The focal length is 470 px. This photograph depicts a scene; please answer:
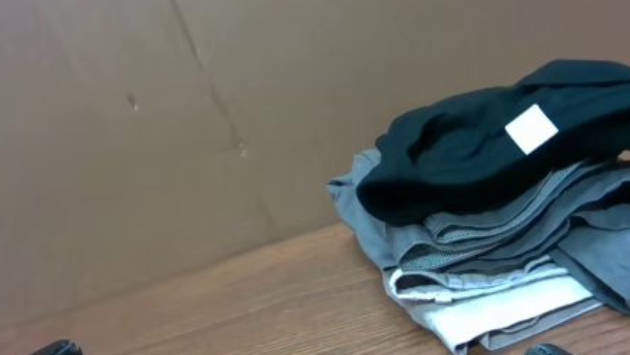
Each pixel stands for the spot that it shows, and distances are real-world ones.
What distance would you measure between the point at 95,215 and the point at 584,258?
586 mm

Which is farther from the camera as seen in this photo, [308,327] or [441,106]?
[308,327]

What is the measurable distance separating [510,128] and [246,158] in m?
0.362

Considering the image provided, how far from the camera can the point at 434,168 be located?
0.346 metres

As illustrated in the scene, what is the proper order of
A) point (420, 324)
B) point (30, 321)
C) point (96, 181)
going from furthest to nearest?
point (30, 321) > point (96, 181) > point (420, 324)

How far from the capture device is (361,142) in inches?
24.41

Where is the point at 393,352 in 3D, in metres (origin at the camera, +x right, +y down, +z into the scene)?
(0.064, 0.145, 0.378)

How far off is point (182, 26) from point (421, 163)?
14.13 inches

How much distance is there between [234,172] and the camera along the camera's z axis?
627 millimetres

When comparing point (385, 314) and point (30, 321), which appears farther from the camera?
point (30, 321)

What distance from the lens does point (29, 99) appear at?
1.889 ft

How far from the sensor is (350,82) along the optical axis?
1.939 ft

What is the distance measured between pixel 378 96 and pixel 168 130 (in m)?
0.275

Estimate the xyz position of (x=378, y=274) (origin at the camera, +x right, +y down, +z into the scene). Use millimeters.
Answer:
(67, 103, 493)

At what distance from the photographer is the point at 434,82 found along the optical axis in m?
0.596

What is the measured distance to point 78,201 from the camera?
0.629 metres

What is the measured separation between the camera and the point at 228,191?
2.085ft

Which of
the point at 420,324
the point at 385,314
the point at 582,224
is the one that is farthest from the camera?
the point at 385,314

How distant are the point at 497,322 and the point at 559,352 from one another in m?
0.278

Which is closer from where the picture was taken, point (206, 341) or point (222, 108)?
point (206, 341)

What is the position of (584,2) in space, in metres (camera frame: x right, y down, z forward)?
(0.322, -0.209, 0.569)

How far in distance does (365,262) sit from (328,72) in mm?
239

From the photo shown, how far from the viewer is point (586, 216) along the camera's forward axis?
340 mm
